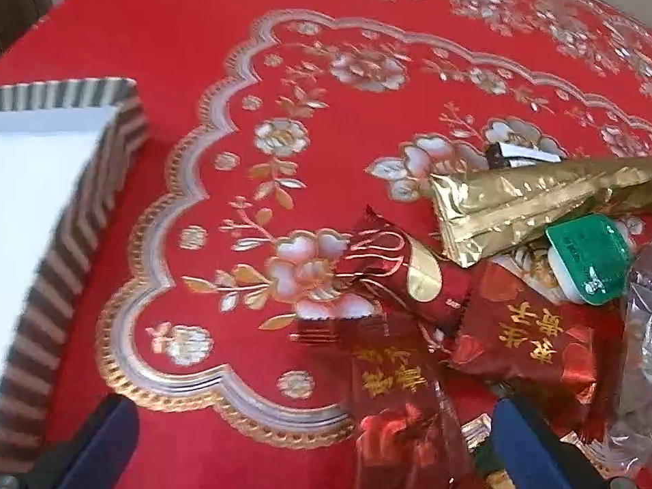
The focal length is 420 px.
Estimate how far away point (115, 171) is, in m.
0.169
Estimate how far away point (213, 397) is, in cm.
14.6
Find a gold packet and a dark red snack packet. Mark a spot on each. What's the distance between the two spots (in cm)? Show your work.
Gold packet: at (487, 212), depth ≈ 17.6 cm
Dark red snack packet: at (384, 264), depth ≈ 16.1 cm
Offset across the image ≈ 5.6 cm
Depth offset = 17.6 - 16.1 = 1.5 cm
Straight-line distance = √(offset across the image² + depth offset²) = √(5.6² + 1.5²) = 5.8 cm
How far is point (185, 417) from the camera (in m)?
0.143
